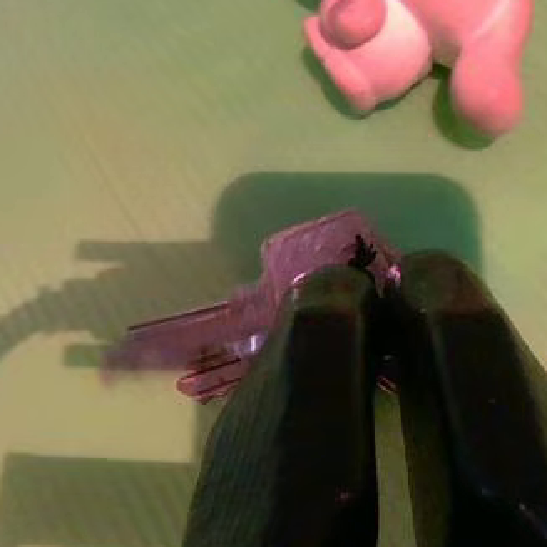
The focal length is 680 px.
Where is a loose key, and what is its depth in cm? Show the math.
Location: (224, 320)
Opposite edges: (162, 371), (374, 233)
Size in the image = √((374 - 162)² + (371 - 233)²) = 253 px
Actual size ≈ 4.3 cm
Depth = focal length · actual size / size in the image = 680 · 4.3 / 253 = 11.6 cm
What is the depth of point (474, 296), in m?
0.090
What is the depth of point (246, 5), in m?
0.141
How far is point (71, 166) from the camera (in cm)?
13.0
